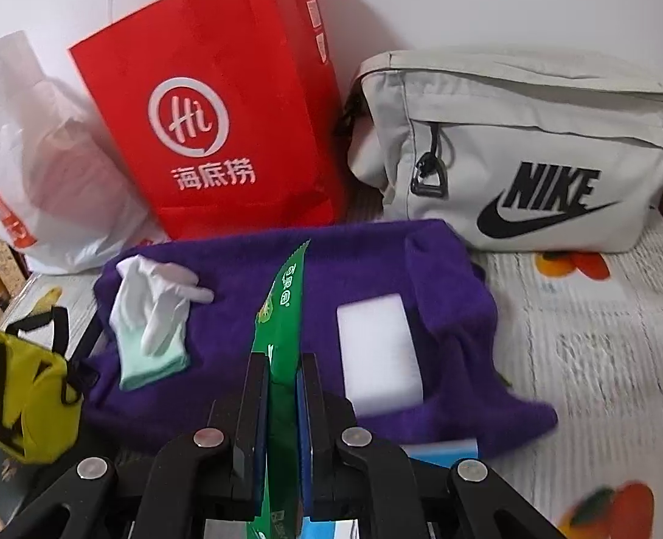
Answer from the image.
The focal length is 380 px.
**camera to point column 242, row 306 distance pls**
0.341 meters

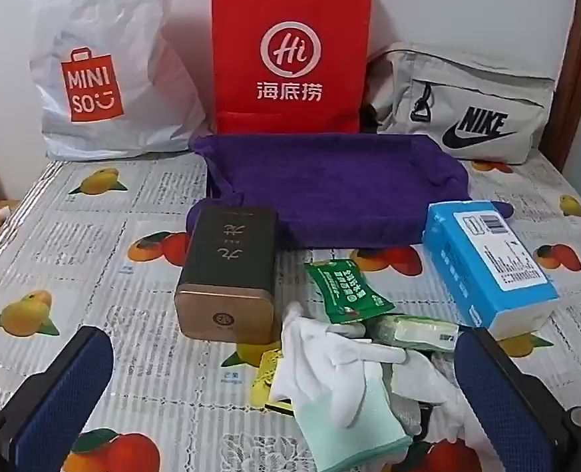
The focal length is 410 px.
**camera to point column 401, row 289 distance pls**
0.421 meters

